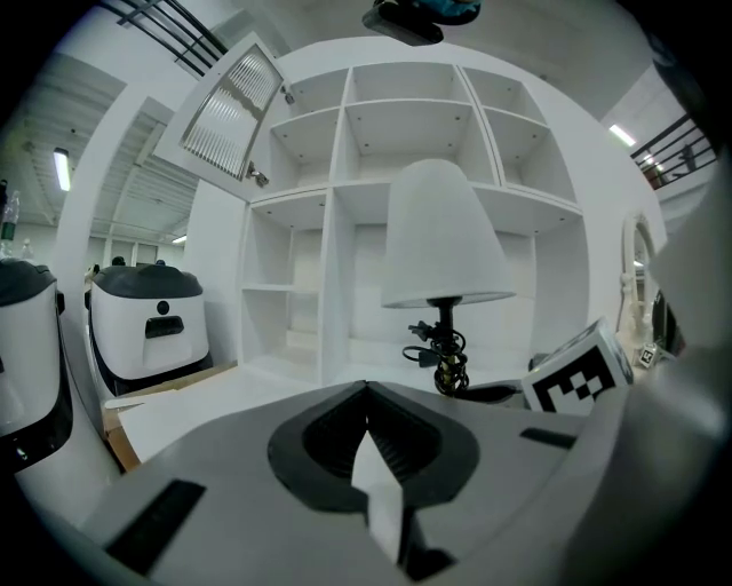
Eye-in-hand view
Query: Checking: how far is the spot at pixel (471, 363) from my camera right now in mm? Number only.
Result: 530
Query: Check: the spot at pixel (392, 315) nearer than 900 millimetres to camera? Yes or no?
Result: yes
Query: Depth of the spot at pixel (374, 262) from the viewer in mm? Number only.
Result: 623
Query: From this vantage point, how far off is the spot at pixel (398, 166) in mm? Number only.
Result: 572
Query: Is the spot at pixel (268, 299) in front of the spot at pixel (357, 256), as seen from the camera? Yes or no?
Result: yes
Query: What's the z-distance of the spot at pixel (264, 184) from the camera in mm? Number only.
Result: 472
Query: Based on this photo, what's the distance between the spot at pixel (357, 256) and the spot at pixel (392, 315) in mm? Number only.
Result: 251
